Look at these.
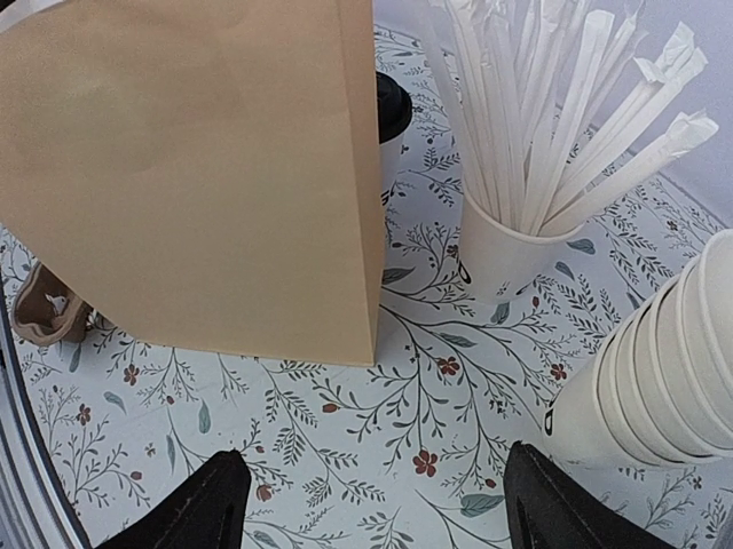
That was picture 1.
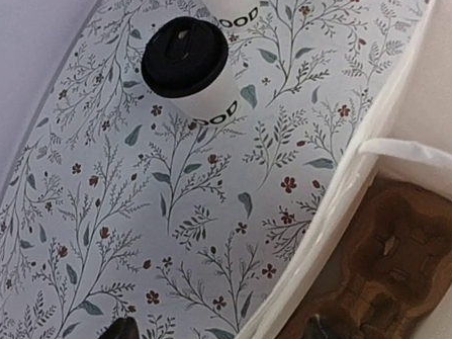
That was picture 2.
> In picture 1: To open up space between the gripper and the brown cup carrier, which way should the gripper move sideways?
right
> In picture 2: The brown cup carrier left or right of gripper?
right
